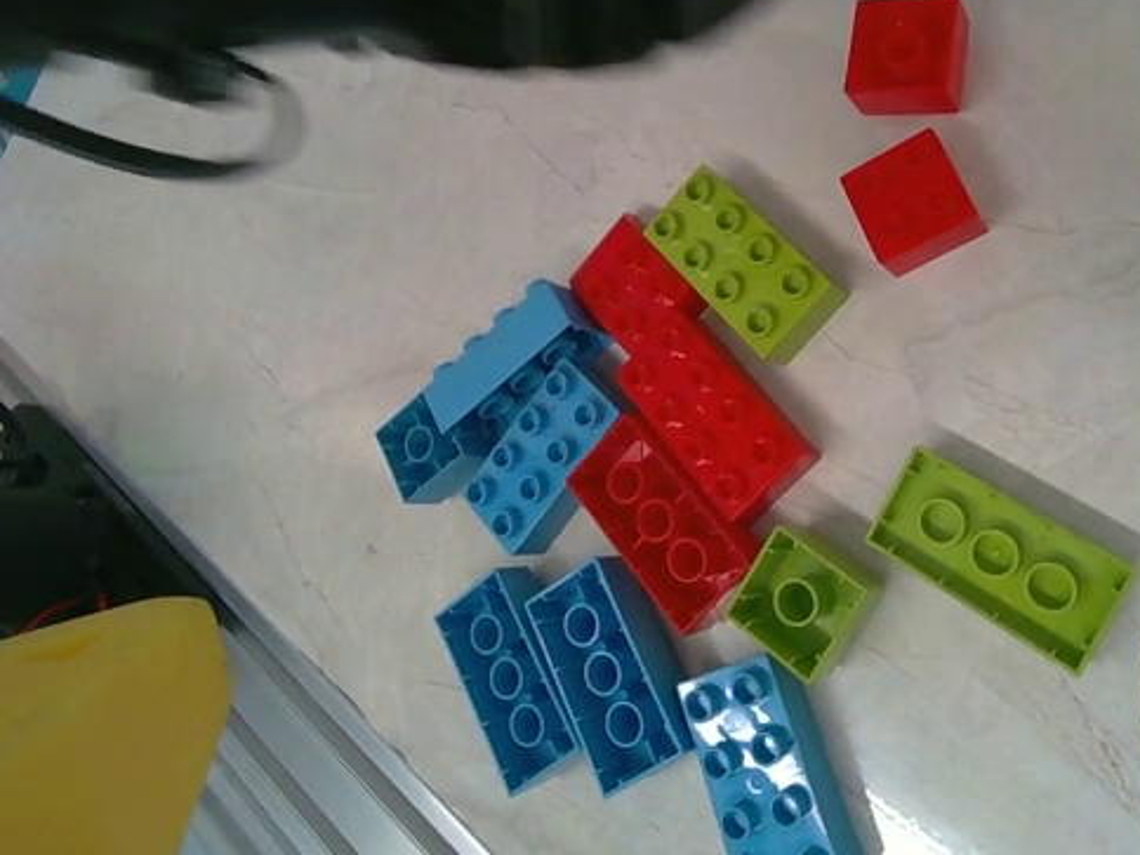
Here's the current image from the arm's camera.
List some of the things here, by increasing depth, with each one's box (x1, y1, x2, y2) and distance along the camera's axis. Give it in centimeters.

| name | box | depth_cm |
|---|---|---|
| green toy brick | [869, 450, 1135, 674] | 24.6 |
| blue toy brick | [678, 655, 862, 855] | 25.8 |
| green toy brick | [730, 525, 881, 683] | 26.8 |
| red toy brick | [841, 130, 987, 276] | 27.3 |
| blue toy brick | [528, 558, 692, 796] | 28.2 |
| red toy brick | [570, 417, 761, 634] | 28.4 |
| red toy brick | [617, 313, 820, 525] | 28.6 |
| green toy brick | [645, 167, 848, 363] | 29.0 |
| blue toy brick | [436, 568, 579, 794] | 29.6 |
| blue toy brick | [466, 360, 622, 556] | 31.2 |
| red toy brick | [570, 214, 707, 351] | 31.5 |
| blue toy brick | [424, 280, 608, 429] | 31.6 |
| blue toy brick | [377, 396, 495, 504] | 34.3 |

